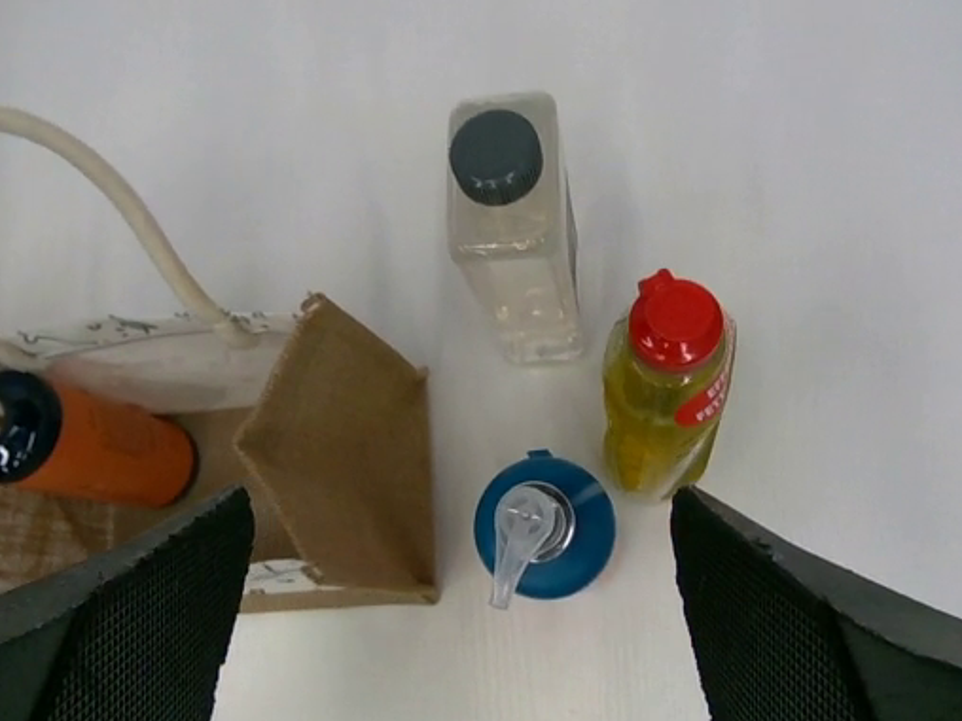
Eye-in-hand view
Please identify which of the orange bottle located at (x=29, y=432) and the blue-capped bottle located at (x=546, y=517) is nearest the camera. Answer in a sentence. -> Measured from the camera, the closer of the orange bottle located at (x=29, y=432) and the blue-capped bottle located at (x=546, y=517) is the blue-capped bottle.
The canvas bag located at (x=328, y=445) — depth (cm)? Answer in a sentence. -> Looking through the camera, the canvas bag located at (x=328, y=445) is about 36 cm away.
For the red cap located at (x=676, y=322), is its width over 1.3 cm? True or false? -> true
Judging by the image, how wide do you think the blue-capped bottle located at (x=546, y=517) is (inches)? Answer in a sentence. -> From the image, the width of the blue-capped bottle located at (x=546, y=517) is estimated at 2 in.
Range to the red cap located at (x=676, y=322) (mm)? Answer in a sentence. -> The range from the camera to the red cap located at (x=676, y=322) is 231 mm.
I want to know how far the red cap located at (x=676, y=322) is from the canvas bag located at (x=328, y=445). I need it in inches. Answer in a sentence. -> The actual distance between the red cap located at (x=676, y=322) and the canvas bag located at (x=328, y=445) is close to 7 in.
